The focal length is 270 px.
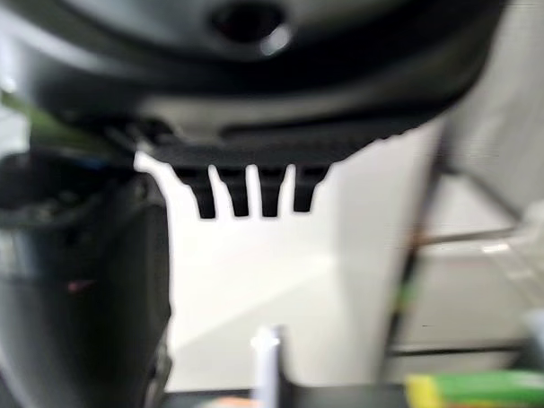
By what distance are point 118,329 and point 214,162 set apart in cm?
5.1

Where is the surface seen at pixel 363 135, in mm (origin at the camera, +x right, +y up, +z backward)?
(21, 16, -64)

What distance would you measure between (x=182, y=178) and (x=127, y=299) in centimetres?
5.8

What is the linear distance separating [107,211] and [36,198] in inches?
0.51

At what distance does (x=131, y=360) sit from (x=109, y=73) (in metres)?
0.074

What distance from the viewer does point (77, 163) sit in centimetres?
6.1

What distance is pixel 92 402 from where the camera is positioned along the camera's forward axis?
0.225ft

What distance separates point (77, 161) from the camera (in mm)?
61

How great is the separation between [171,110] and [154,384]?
0.297 feet

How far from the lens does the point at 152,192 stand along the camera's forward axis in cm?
7.9

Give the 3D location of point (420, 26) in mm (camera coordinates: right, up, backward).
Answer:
(25, 30, -47)

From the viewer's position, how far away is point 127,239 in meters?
0.068

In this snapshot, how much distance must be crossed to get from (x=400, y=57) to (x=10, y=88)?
0.227 ft

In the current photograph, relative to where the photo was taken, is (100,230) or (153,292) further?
(153,292)

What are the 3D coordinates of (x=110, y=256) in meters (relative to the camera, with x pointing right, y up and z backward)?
(-0.037, -0.012, -0.062)

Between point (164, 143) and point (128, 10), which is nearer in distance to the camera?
point (128, 10)

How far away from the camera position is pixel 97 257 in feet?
0.191

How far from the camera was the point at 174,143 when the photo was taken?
0.068m

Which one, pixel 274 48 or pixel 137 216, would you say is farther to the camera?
pixel 137 216

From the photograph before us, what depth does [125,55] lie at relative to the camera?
4.2 cm

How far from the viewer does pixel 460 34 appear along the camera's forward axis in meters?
0.049
